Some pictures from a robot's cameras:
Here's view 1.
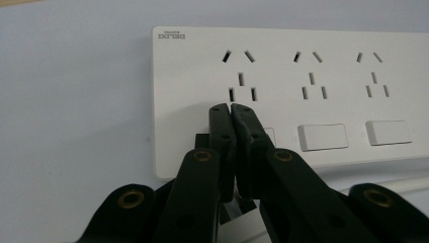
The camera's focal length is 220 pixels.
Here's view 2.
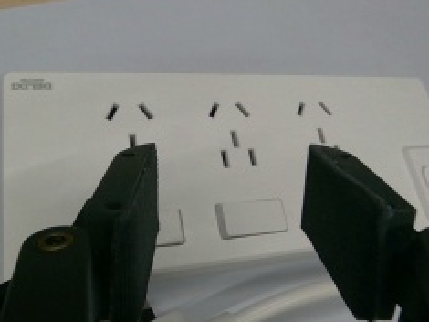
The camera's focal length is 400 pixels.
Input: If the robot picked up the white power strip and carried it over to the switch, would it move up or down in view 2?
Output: down
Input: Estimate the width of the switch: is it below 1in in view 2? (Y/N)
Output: Y
